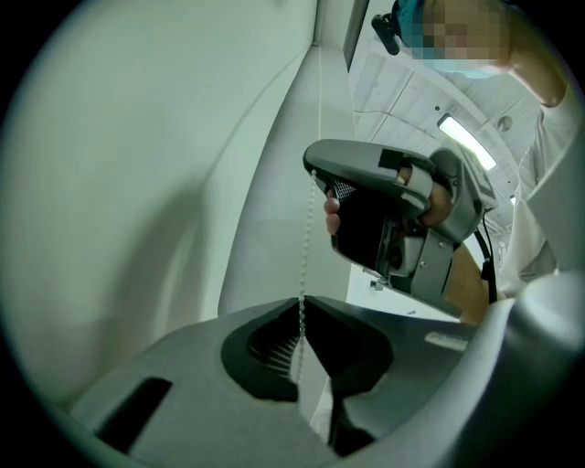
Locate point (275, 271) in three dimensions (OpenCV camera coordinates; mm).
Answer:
(-30, 60, 207)

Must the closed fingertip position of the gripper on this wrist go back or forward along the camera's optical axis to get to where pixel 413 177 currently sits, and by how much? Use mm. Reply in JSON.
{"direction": "back", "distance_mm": 40}

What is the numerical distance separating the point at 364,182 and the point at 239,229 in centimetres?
19.3

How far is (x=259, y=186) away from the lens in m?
0.233

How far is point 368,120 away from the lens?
118.1 cm

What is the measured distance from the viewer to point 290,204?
228mm

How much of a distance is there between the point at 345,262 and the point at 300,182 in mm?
157

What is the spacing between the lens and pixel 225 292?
20.1cm

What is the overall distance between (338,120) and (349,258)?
1.095ft

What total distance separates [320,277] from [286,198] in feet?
0.458

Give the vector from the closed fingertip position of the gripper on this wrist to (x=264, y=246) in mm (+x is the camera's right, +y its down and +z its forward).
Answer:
(-56, -32, 105)

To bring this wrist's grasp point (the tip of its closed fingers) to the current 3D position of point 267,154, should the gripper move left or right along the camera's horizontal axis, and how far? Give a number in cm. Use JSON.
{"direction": "left", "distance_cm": 6.2}

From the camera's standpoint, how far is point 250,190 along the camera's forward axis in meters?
0.231

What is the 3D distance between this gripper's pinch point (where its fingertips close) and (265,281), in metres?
0.111

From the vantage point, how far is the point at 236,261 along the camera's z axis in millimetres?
210

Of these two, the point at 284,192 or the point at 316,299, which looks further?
the point at 284,192

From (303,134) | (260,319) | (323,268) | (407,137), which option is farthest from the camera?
(407,137)

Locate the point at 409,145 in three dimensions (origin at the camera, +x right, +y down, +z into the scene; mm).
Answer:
(1493, -1138, 1297)

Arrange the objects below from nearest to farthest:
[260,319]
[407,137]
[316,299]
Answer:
1. [260,319]
2. [316,299]
3. [407,137]

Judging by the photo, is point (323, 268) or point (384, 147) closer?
point (384, 147)

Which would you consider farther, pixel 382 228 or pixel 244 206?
pixel 244 206

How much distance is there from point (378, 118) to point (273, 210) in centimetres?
180.5

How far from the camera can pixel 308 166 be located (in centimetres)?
11.4

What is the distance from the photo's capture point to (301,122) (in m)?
0.264

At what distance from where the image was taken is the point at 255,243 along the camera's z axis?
21.5cm

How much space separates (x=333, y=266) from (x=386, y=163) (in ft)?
0.538

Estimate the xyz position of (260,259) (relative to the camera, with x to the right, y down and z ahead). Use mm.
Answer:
(-53, 41, 211)
